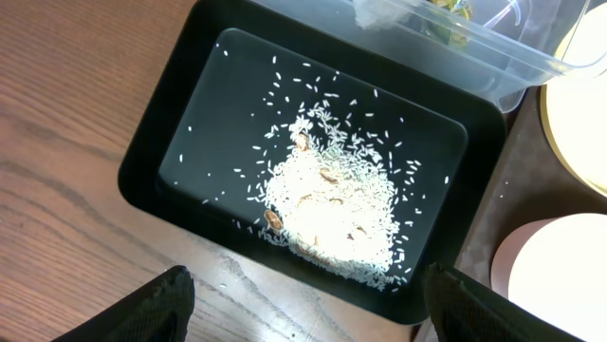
fingertip-to-black tray located at [165, 186] distance	0.226 meters.
